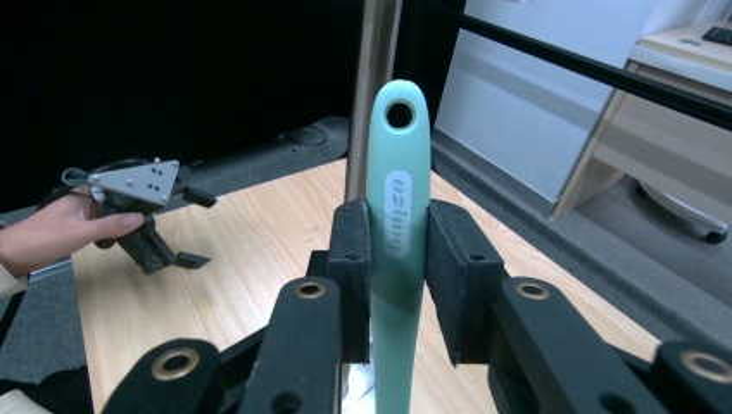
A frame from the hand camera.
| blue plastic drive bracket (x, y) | not in the image |
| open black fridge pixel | not in frame |
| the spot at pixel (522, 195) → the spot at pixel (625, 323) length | 123.7 cm |
